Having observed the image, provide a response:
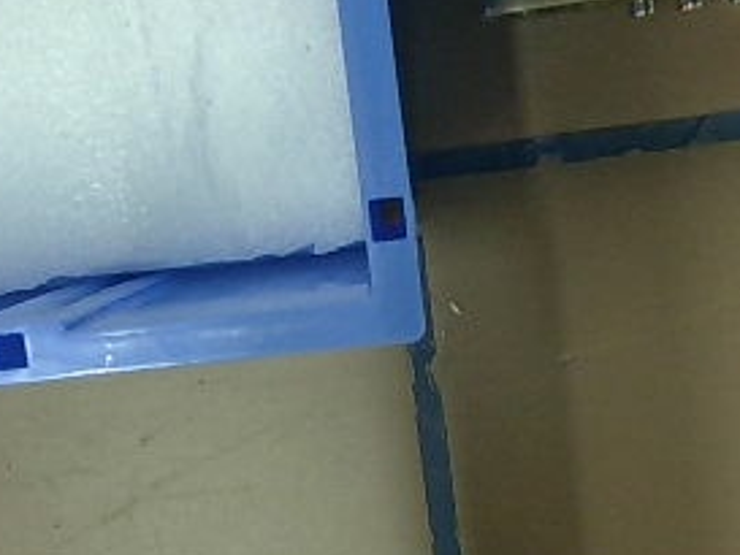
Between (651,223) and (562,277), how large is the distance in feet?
0.116

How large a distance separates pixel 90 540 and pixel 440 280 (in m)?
0.153

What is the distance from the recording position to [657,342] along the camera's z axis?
0.431 meters

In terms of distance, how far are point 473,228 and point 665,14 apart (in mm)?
95

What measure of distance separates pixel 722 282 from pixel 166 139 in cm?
19.2

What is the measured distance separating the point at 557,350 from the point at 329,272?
0.334ft

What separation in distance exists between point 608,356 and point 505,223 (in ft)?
0.191

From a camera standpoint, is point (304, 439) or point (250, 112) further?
point (304, 439)

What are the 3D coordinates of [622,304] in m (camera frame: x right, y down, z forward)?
(0.087, 0.009, 0.431)

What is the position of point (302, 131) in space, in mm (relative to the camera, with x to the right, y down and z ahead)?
(-21, -45, 397)

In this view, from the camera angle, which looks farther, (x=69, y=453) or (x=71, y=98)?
(x=69, y=453)

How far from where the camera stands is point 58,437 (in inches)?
17.20

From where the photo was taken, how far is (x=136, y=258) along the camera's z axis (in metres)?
0.400

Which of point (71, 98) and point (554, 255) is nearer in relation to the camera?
point (71, 98)

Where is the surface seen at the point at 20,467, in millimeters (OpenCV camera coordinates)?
(-122, 66, 438)

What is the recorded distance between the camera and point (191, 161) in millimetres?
398

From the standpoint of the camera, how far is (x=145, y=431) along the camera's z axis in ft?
1.431

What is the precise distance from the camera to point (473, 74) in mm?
425

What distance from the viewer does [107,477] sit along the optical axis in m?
0.438

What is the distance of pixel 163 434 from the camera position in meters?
0.436

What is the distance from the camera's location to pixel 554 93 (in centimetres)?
42.5
